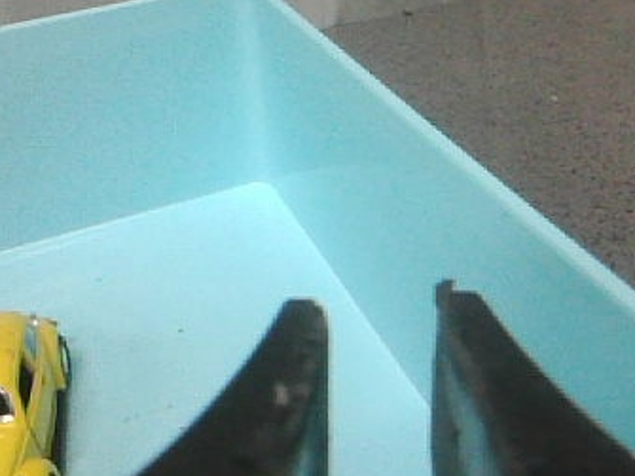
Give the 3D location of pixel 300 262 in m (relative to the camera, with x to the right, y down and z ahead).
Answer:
(-0.007, 0.010, 0.390)

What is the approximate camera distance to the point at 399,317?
320 millimetres

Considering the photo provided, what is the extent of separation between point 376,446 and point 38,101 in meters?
0.201

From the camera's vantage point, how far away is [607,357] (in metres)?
0.201

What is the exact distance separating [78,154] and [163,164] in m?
0.037

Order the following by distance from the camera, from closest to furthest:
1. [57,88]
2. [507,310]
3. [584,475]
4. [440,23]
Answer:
1. [584,475]
2. [507,310]
3. [57,88]
4. [440,23]

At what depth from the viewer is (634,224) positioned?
15.79 inches

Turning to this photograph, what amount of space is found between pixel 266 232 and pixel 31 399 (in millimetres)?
137

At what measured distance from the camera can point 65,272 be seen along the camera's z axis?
402 mm

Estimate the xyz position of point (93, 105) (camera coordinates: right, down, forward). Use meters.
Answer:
(-0.095, -0.057, 0.400)

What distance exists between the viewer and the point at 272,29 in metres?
0.381

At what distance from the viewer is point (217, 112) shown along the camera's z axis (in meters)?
0.421

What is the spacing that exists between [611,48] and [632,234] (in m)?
0.213

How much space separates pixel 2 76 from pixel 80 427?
146 mm

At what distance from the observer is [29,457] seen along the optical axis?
0.939 feet

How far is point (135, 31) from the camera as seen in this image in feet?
1.281

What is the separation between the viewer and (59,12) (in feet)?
1.899

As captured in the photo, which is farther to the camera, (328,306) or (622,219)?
(622,219)

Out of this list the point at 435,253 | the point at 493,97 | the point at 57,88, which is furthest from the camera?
the point at 493,97

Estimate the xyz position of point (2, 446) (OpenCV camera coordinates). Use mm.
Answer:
(-89, 58, 283)

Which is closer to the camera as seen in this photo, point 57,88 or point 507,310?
point 507,310

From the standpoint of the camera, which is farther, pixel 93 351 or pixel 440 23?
pixel 440 23

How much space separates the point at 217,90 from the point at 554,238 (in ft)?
0.769
